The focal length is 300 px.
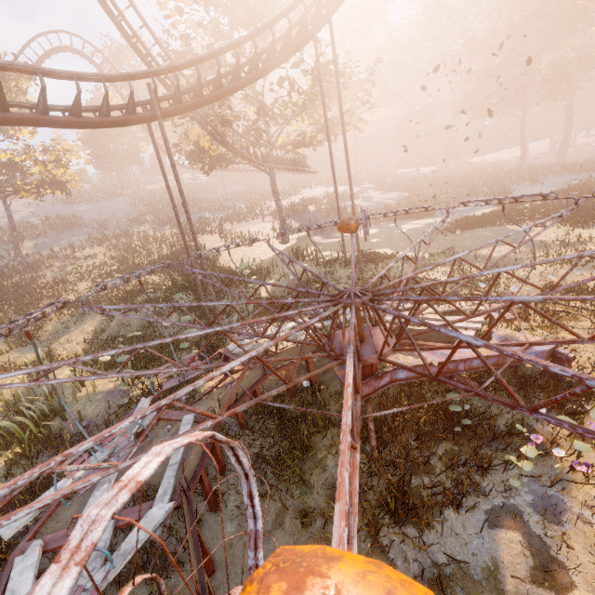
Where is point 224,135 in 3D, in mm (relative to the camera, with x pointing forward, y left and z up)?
(21281, 5221, 11605)

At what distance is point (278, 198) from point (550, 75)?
4944cm

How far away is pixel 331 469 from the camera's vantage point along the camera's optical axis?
5.68 m

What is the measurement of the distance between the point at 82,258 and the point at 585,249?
118 ft

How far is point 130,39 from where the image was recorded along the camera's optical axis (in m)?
15.5

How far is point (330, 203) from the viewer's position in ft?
124

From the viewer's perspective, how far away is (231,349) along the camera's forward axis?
9609mm

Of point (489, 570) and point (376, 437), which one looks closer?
point (489, 570)

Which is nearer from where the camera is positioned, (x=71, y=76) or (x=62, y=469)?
(x=62, y=469)

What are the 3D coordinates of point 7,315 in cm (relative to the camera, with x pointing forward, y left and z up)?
(1805, 1757, -110)

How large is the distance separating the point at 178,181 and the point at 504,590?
12.9 metres

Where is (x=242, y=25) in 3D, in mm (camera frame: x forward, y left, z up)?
(19109, 3553, 17467)

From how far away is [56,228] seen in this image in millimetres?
37031

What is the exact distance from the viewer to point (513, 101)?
42531mm

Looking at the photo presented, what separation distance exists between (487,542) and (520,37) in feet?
195

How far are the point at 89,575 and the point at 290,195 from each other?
47.5 metres

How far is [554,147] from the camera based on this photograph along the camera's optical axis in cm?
6894

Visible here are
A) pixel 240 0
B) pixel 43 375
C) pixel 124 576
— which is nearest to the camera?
pixel 43 375

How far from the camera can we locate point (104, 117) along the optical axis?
10.1m

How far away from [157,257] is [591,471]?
93.1 ft

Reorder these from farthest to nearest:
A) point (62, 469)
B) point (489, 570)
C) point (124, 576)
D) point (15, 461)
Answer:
point (15, 461) > point (124, 576) > point (489, 570) > point (62, 469)

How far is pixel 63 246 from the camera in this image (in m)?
29.8

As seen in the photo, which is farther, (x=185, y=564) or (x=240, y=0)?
(x=240, y=0)
